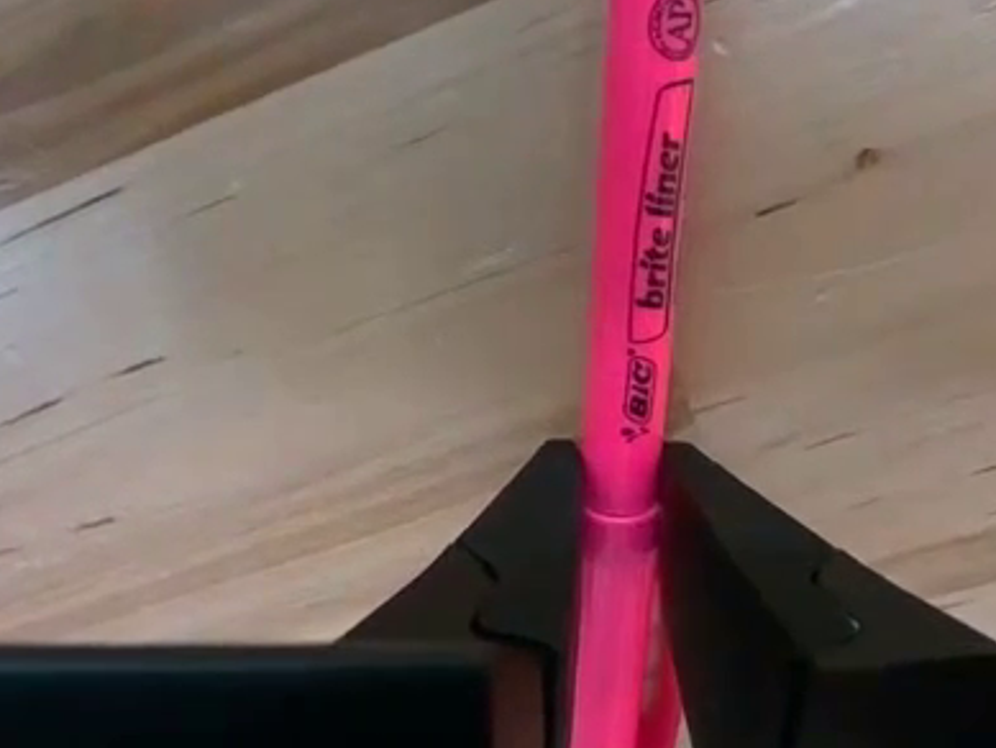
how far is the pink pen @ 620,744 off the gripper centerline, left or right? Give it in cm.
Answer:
left 0.1
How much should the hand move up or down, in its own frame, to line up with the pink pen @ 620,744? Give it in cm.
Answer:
down 3.7
